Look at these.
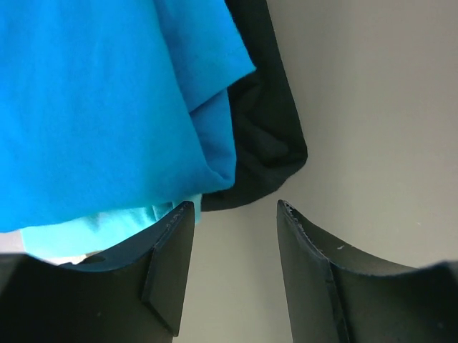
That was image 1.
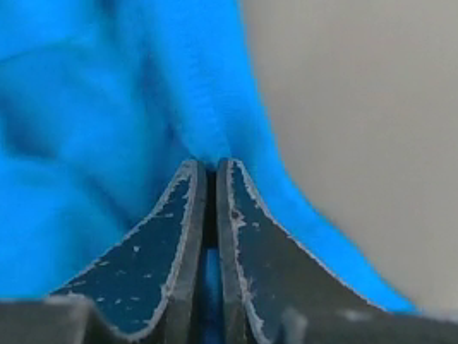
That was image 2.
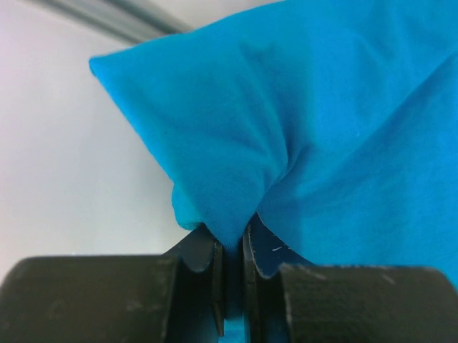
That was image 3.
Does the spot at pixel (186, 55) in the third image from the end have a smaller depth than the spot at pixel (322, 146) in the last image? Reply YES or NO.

YES

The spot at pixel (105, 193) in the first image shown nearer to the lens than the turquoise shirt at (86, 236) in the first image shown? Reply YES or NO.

YES

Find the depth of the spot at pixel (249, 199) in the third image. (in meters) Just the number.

0.12

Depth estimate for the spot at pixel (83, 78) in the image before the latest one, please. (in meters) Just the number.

0.15

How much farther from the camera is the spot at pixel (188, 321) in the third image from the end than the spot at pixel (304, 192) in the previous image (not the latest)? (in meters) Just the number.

0.13

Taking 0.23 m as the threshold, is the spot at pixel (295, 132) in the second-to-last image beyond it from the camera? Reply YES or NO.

NO

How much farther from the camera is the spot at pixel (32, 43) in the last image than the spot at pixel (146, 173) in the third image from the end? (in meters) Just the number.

0.03

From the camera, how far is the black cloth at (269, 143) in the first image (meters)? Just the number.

0.18

